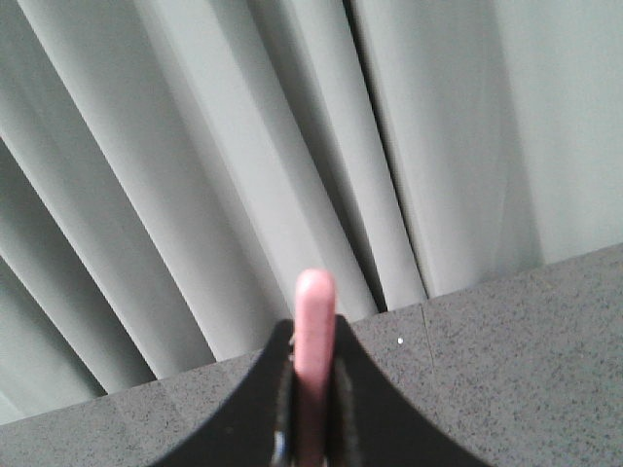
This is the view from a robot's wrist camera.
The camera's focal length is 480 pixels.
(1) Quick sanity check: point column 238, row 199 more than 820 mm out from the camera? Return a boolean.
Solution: False
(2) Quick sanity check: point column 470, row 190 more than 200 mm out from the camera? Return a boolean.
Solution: True
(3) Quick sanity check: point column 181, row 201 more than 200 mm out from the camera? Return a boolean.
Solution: True
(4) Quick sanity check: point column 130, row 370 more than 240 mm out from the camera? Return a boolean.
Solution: True
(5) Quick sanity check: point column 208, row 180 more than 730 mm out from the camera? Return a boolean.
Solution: False
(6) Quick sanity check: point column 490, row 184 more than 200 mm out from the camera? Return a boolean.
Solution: True
